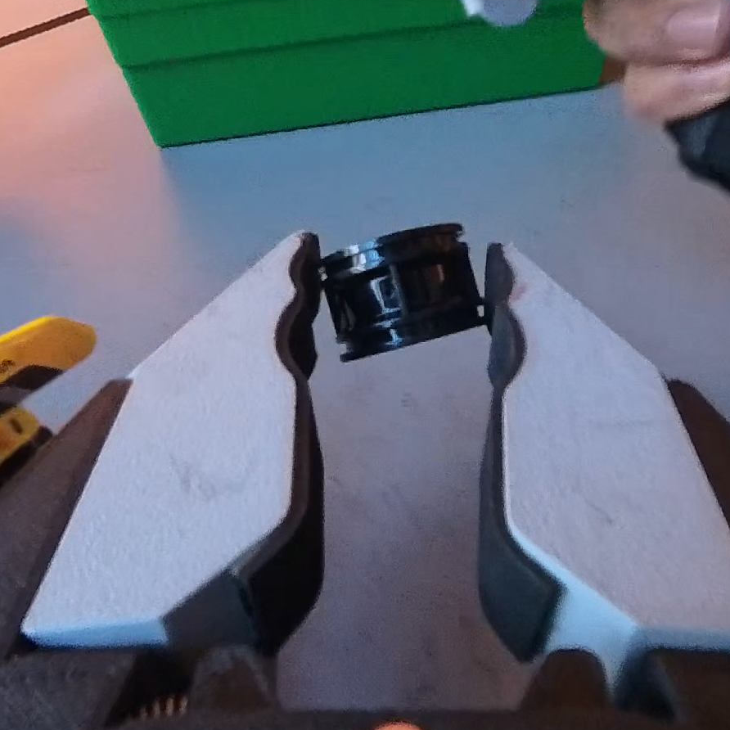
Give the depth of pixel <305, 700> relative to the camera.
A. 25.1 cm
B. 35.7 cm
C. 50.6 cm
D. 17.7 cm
D.
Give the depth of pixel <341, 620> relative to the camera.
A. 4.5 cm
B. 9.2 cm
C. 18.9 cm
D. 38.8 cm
C.
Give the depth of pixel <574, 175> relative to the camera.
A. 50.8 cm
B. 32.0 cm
B.
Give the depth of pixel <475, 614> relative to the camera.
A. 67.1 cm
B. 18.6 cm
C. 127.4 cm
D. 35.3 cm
B.
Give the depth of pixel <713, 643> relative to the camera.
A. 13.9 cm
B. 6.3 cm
B.
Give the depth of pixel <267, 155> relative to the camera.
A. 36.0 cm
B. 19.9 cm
A.
